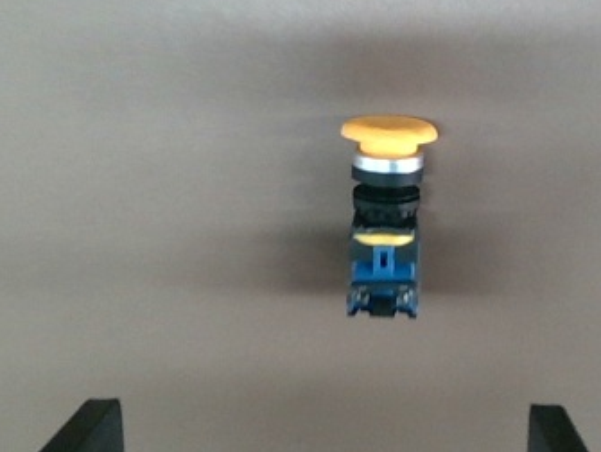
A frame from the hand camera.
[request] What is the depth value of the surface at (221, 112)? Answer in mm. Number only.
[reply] 306
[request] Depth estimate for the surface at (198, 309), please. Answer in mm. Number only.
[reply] 338
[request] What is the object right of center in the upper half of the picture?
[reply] A push button switch
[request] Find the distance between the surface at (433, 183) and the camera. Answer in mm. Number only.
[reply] 303
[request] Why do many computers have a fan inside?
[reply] The fan moves air over hot parts to keep them from overheating.
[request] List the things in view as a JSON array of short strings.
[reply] ["push button switch", "plain grey surface", "left gripper finger", "right gripper finger"]
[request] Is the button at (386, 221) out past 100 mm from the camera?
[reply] yes
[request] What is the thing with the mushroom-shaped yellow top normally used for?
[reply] Controlling a machine by pressing it
